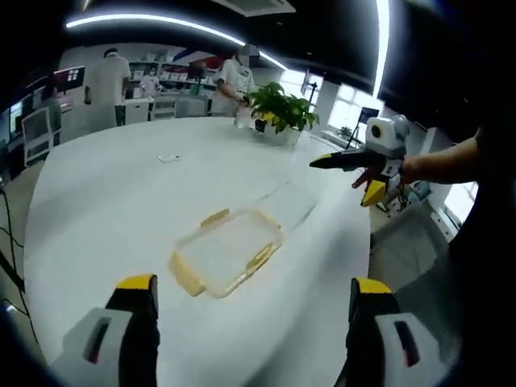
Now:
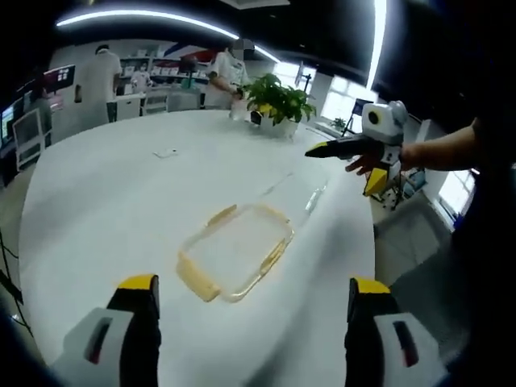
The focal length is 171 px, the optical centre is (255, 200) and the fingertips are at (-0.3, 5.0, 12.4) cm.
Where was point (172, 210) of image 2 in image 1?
[169, 212]
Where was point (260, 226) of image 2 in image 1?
[251, 230]
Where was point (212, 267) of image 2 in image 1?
[202, 265]
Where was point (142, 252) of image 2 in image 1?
[139, 250]
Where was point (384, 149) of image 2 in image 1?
[386, 162]
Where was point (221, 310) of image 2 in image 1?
[206, 305]
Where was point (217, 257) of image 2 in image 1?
[207, 256]
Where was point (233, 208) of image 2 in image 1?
[226, 212]
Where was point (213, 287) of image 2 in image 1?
[199, 282]
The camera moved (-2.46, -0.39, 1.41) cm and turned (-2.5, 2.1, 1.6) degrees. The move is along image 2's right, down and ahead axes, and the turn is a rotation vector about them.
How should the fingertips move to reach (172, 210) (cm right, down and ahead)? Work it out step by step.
Same point in image 1: (169, 212)
Lens distortion: small
Corrected for the turn = (169, 212) rotated by (2.5, -2.1, -1.6) degrees = (161, 207)
Disparity in x = 161 − 172 = -11 px
Pixels from centre = 161 − 255 = -94 px
Depth = (focal length × move right − pixels from centre × move ahead) / disparity = (171 × (-2.46) − (-94) × 1.41) / (-11) = (-420.66 − (-132.54)) / (-11) = -288.12 / (-11) = 26.2 cm
Right of the camera ≈ -14.0 cm
Down from the camera ≈ 1.8 cm
From the fingertips = (right, down, depth) − fingertips = (-14.0, 1.8, 26.2) − (-0.3, 5.0, 12.4) = (-13.7, -3.2, 13.8) cm
If I closed now, would that point be between the fingertips? no
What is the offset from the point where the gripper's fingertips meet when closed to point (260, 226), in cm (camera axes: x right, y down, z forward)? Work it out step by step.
Same point in image 1: (251, 230)
Lens distortion: small
Corrected for the turn = (251, 230) rotated by (2.5, -2.1, -1.6) degrees = (246, 223)
Disparity in x = 246 − 260 = -14 px
Pixels from centre = 246 − 255 = -9 px
Depth = (focal length × move right − pixels from centre × move ahead) / disparity = (171 × (-2.46) − (-9) × 1.41) / (-14) = (-420.66 − (-12.69)) / (-14) = -407.97 / (-14) = 29.1 cm
Right of the camera = (x − centre x) × depth / focal length = (260 − 255) × 29.1 / 171 = 0.9 cm
Down from the camera = (y − centre y) × depth / focal length = (226 − 200) × 29.1 / 171 = 4.4 cm
From the fingertips = (right, down, depth) − fingertips = (0.9, 4.4, 29.1) − (-0.3, 5.0, 12.4) = (1.2, -0.6, 16.7) cm
If I closed now, would that point be between the fingertips? no
